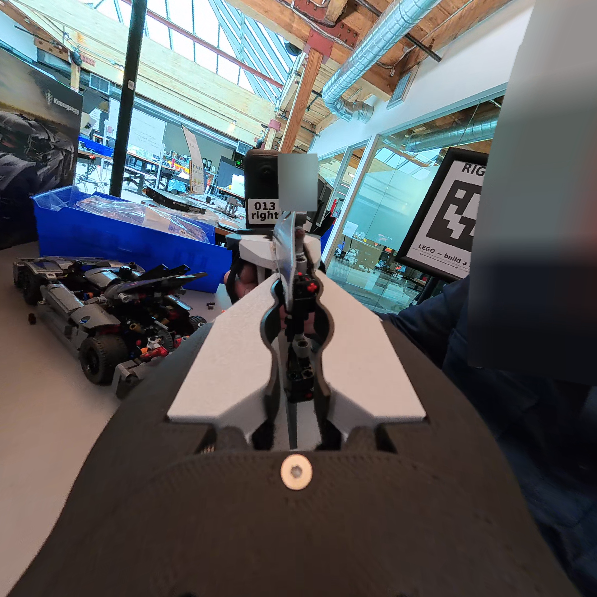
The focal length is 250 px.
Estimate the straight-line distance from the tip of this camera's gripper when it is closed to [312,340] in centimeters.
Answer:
29.8

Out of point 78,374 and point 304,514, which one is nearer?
point 304,514

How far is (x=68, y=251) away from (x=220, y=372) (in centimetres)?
46.2

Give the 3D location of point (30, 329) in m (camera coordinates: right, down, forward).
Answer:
(-0.285, 0.033, 0.267)

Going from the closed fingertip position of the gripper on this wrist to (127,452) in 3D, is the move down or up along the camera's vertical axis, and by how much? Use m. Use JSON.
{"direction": "down", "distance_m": 0.050}

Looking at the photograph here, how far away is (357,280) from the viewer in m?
4.568

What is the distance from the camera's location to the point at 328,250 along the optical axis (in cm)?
448.4

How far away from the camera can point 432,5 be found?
1877 mm

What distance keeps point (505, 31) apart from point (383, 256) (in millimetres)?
2921

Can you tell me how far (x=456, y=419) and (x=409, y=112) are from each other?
13.940 ft

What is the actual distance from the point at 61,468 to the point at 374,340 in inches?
9.03

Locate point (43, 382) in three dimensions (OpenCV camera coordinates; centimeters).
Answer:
(-22.4, 7.4, 22.1)

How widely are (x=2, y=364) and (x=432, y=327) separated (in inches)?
21.54

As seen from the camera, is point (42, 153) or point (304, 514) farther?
point (42, 153)

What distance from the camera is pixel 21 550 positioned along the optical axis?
13.3 cm

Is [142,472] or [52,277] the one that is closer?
[142,472]

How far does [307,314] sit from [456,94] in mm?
3540

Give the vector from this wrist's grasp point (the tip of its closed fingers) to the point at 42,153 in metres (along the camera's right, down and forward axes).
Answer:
(-0.414, -0.220, 0.254)

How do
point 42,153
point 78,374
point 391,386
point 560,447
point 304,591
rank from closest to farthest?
1. point 304,591
2. point 391,386
3. point 78,374
4. point 560,447
5. point 42,153

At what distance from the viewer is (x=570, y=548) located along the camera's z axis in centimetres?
22.6

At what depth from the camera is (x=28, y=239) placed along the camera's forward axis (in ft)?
1.418

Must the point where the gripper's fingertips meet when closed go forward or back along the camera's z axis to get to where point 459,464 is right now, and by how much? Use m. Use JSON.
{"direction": "back", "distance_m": 0.098}

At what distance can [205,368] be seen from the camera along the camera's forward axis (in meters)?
0.075

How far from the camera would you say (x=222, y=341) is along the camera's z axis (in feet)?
0.280

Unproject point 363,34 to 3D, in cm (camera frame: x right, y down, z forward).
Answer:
(87.6, -357.1, 338.2)

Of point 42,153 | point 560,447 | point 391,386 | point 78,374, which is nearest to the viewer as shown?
point 391,386

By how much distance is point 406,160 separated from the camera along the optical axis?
13.046 feet
